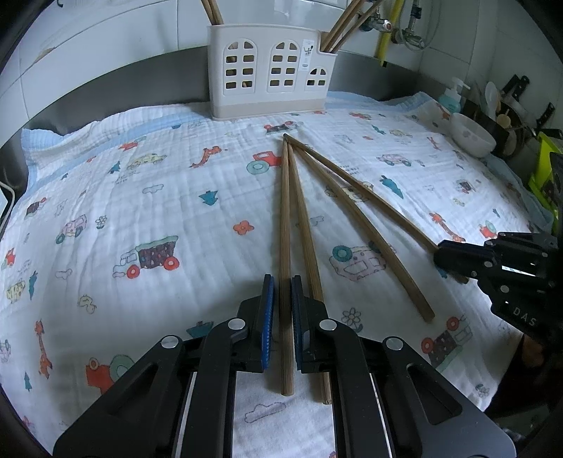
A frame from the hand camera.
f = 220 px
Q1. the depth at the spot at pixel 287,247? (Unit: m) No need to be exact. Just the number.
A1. 0.14

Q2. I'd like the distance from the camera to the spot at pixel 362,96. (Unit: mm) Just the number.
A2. 432

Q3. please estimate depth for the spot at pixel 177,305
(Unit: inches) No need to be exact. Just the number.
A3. 4

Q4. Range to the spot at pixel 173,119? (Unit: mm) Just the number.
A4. 268

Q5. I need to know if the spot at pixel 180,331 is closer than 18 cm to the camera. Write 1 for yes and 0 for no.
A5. 1

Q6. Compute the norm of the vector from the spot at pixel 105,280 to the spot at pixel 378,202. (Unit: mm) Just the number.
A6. 227

